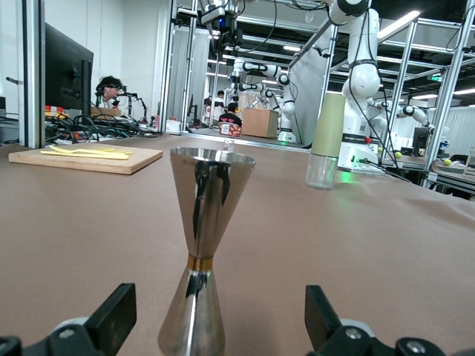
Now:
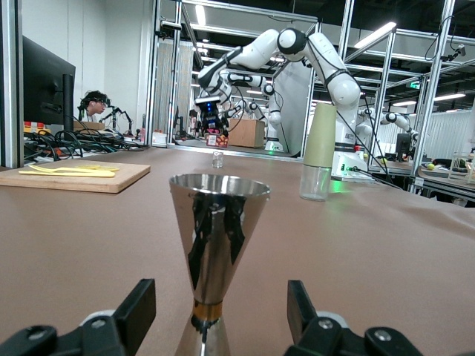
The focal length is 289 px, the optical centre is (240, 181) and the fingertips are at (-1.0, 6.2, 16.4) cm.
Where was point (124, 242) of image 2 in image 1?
[134, 216]
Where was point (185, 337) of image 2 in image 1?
[179, 289]
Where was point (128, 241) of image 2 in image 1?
[138, 216]
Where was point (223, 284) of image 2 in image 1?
[214, 241]
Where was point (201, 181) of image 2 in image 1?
[198, 152]
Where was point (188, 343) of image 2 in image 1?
[182, 293]
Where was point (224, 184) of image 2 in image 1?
[218, 155]
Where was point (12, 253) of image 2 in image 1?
[35, 220]
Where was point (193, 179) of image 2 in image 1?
[191, 150]
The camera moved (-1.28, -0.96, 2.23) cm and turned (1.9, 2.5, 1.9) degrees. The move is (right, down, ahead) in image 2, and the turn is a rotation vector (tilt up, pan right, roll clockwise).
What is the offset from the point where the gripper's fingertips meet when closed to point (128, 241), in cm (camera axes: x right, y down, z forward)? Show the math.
Same point in image 1: (138, 216)
Lens distortion: small
Without the rotation = (138, 216) rotated by (-1.9, -2.5, -1.9) degrees = (124, 230)
Parallax in y = 230 - 241 = -11 px
Pixels from centre = 230 - 181 = 49 px
Depth = (focal length × move down - pixels from centre × move ahead) / parallax = (289 × (-0.96) - 49 × 2.23) / (-11) = (-277.44 - 109.27) / (-11) = -386.71 / (-11) = 35.2 cm
Right of the camera = (x - centre x) × depth / focal length = (128 - 240) × 35.2 / 289 = -13.6 cm
Down from the camera = (y - centre y) × depth / focal length = (241 - 181) × 35.2 / 289 = 7.3 cm
From the fingertips = (right, down, depth) - fingertips = (-13.6, 7.3, 35.2) - (-1.0, 6.2, 16.4) = (-12.6, 1.1, 18.8) cm
Between the fingers? no
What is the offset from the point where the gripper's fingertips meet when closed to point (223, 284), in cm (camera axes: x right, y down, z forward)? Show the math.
Same point in image 1: (214, 241)
Lens distortion: small
Without the rotation = (214, 241) rotated by (-1.9, -2.5, -1.9) degrees = (203, 252)
Parallax in y = 252 - 284 = -32 px
Pixels from centre = 252 - 181 = 71 px
Depth = (focal length × move down - pixels from centre × move ahead) / parallax = (289 × (-0.96) - 71 × 2.23) / (-32) = (-277.44 - 158.33) / (-32) = -435.77 / (-32) = 13.6 cm
Right of the camera = (x - centre x) × depth / focal length = (223 - 240) × 13.6 / 289 = -0.8 cm
Down from the camera = (y - centre y) × depth / focal length = (284 - 181) × 13.6 / 289 = 4.8 cm
From the fingertips = (right, down, depth) - fingertips = (-0.8, 4.8, 13.6) - (-1.0, 6.2, 16.4) = (0.2, -1.4, -2.8) cm
Between the fingers? maybe
